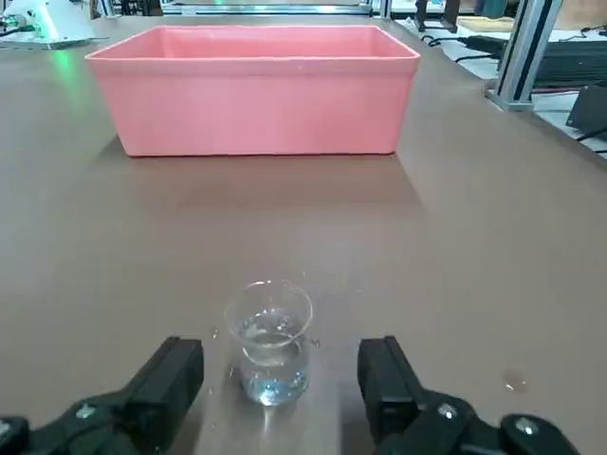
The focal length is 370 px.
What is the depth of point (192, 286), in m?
0.242
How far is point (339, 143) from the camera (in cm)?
39.7
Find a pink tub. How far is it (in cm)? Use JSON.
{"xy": [230, 89], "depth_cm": 35.5}
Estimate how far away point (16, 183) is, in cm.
35.4
